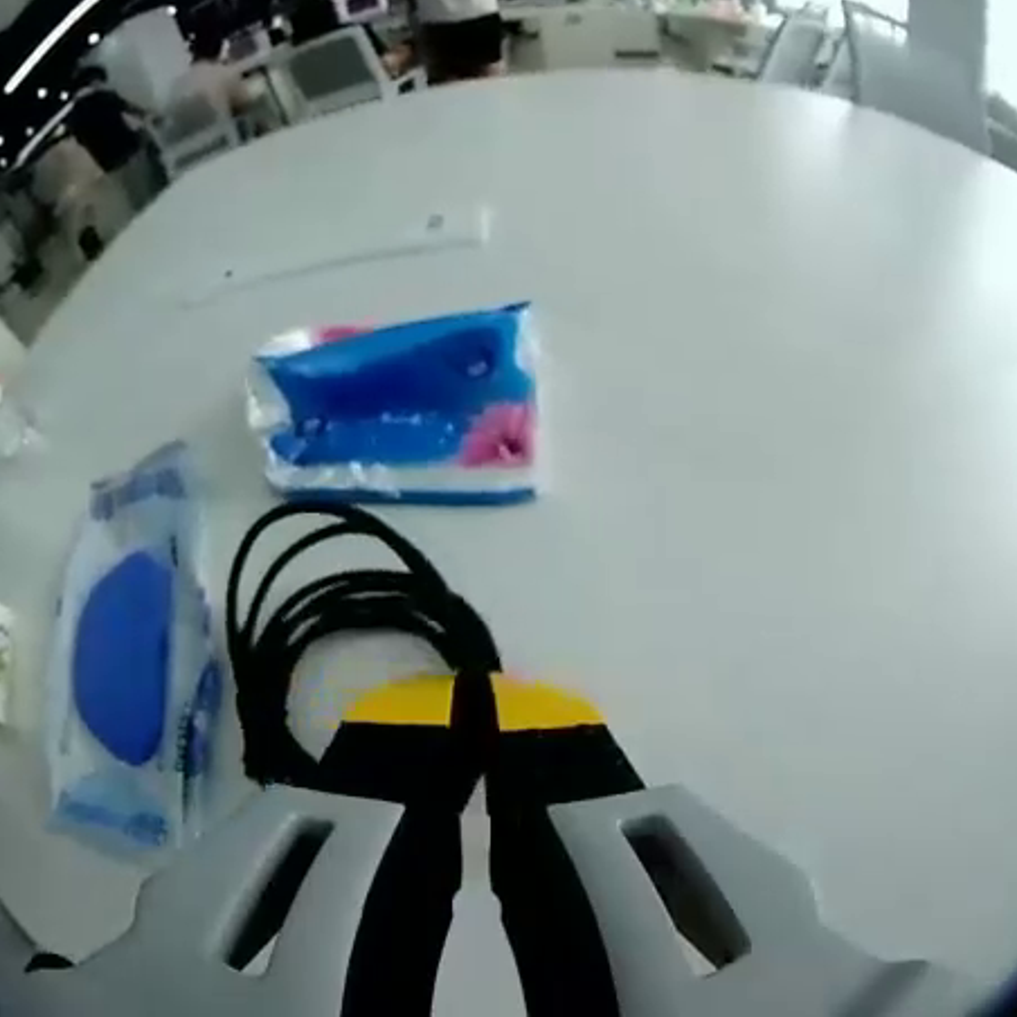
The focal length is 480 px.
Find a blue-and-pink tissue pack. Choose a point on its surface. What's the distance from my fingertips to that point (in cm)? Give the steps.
Where the fingertips would meet: pixel (512, 663), depth ≈ 12.8 cm
Blue-and-pink tissue pack: pixel (401, 406), depth ≈ 20.9 cm
Forward = object depth - fingertip depth = 20.9 - 12.8 = 8.1 cm
Right of the fingertips ≈ -4.3 cm
Down from the fingertips ≈ -8.3 cm
Total distance = √(forward² + right² + down²) = √(8.1² + (-4.3)² + (-8.3)²) = 12.4 cm
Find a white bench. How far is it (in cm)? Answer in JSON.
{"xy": [824, 385], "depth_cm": 18.5}
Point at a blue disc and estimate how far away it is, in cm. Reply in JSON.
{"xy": [131, 649], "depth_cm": 17.3}
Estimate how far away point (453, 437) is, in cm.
20.5
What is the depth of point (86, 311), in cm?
46.0
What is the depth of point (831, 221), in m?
0.26
